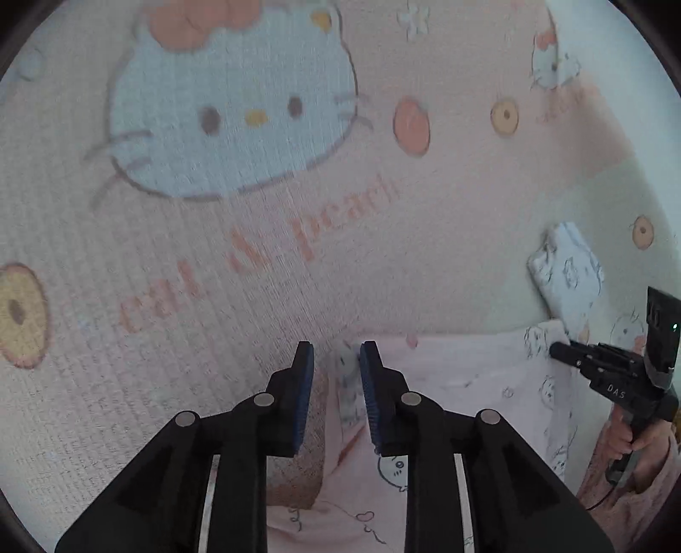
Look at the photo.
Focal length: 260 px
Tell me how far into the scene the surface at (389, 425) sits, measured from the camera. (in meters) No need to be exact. It's about 0.07 meters away.
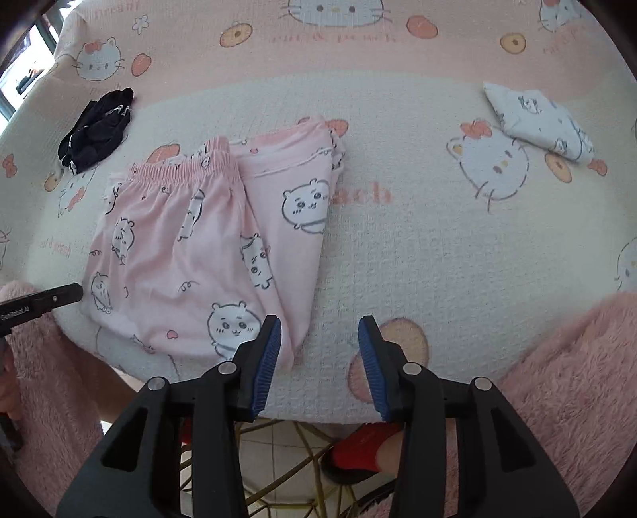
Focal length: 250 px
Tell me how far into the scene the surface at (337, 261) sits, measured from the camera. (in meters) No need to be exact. It's about 0.23 meters away.
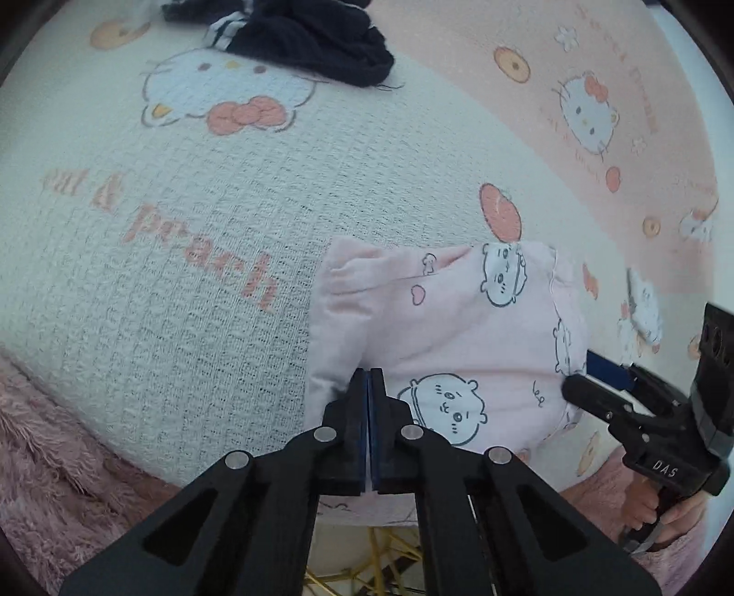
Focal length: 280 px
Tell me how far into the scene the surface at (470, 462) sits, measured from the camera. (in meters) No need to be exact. It's about 0.07 meters away.
